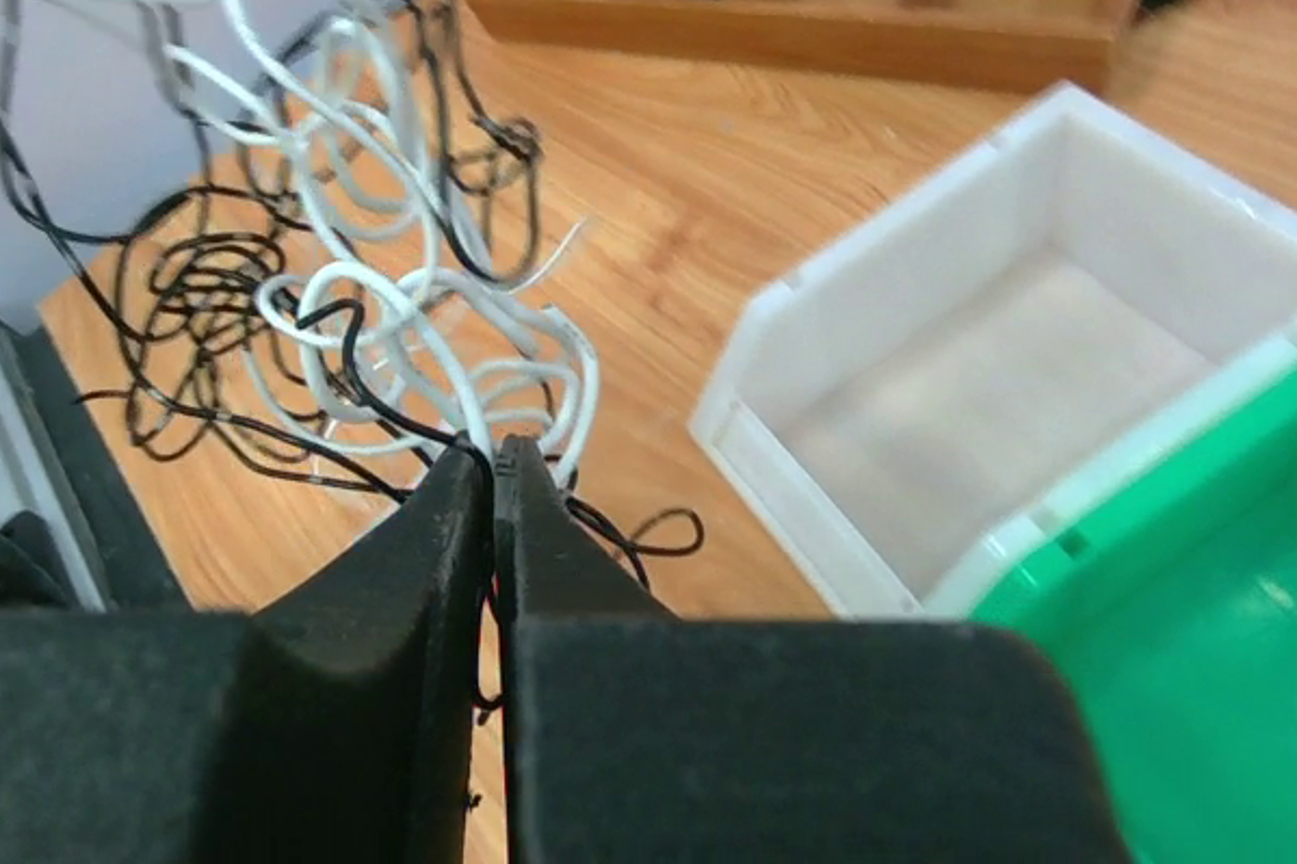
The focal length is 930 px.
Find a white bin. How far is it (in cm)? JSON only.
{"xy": [1081, 291], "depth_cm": 36.8}
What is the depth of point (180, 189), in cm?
62.5
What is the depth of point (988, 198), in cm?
33.7
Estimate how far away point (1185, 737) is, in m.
0.281
